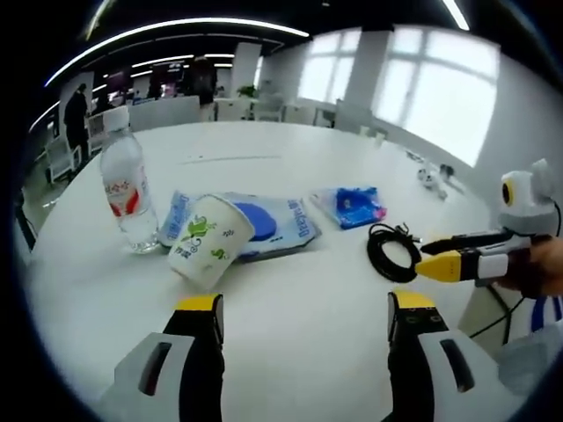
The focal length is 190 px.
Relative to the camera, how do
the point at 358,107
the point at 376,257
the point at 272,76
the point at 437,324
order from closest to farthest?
the point at 437,324 < the point at 376,257 < the point at 358,107 < the point at 272,76

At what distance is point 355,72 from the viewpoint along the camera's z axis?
2.337 meters

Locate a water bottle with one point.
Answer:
[126, 189]

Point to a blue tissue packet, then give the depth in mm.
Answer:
[356, 204], 356 mm

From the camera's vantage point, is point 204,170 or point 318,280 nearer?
point 318,280

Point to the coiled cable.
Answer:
[393, 253]

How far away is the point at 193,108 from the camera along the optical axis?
2.737 ft

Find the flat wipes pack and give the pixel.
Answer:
(264, 224)

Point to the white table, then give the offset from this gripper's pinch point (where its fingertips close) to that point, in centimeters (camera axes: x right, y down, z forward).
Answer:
(290,264), offset (-1.0, 0.8, 10.2)

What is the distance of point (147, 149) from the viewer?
1.460 feet

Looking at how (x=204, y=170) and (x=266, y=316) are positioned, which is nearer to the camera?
(x=266, y=316)

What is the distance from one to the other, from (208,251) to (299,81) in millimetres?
4750

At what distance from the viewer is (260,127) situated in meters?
0.840

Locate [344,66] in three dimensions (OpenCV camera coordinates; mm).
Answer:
(779, -2708, 2485)

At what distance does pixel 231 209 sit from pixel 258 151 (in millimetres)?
408

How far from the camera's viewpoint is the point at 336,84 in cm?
277.0

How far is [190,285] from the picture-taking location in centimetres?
16.9

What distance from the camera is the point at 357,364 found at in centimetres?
13.4

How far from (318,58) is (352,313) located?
448.0 cm

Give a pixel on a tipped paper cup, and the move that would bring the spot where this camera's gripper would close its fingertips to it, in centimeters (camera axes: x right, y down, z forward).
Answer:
(209, 252), offset (-7.8, -1.9, 2.5)

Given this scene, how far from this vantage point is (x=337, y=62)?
258.0 cm

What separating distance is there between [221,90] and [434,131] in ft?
17.006

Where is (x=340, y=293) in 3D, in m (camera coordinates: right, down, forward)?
(0.047, 0.090, 0.204)
